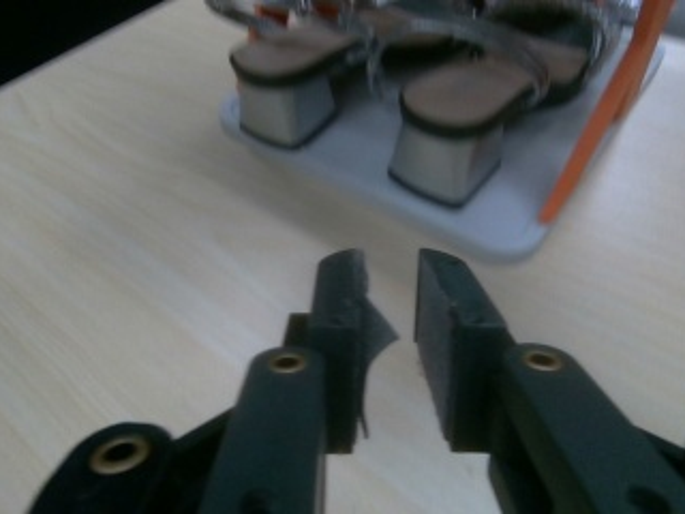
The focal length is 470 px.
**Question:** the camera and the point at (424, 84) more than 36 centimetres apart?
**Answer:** nope

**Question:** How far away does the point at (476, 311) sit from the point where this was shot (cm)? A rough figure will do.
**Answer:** roughly 8 centimetres

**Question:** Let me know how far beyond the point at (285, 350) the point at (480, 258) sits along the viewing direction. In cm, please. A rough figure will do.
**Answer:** roughly 17 centimetres

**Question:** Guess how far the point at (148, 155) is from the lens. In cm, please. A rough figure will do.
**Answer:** roughly 32 centimetres

